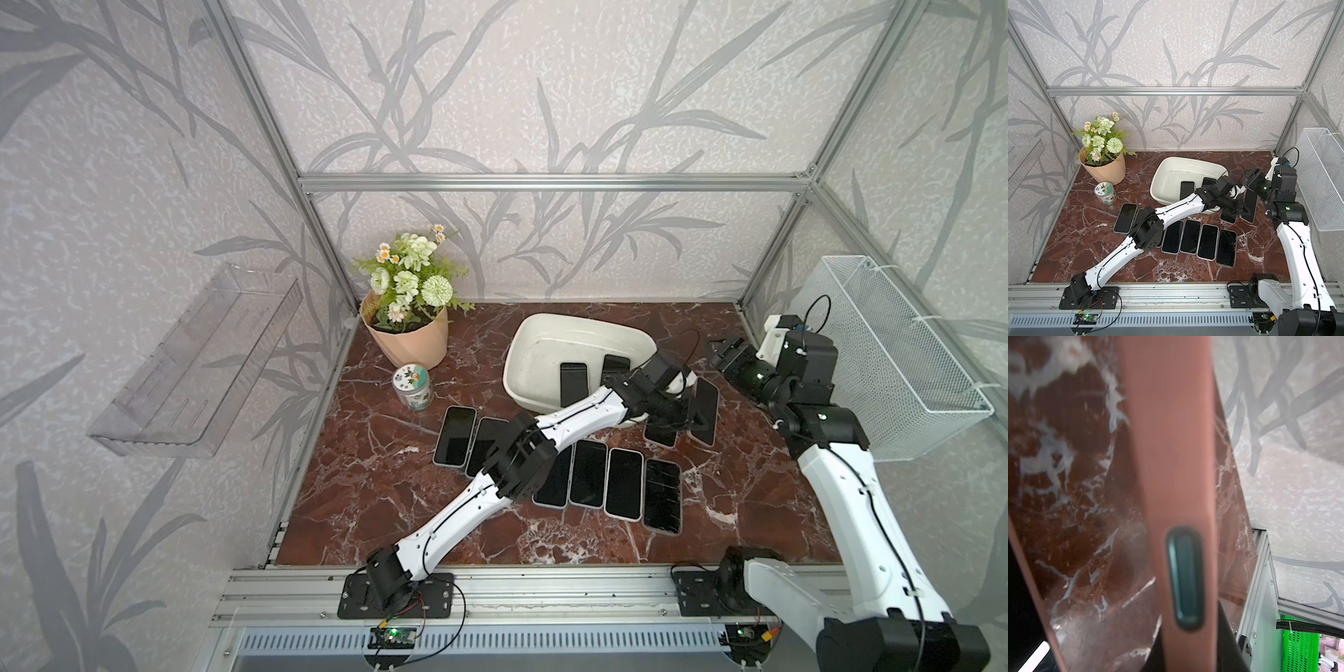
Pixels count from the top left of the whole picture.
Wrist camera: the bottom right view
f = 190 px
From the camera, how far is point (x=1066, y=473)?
10.9 cm.
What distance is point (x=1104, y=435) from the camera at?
12.4 cm.
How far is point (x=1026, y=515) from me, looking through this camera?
9.6 cm.
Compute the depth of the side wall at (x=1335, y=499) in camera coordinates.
30.9 cm.
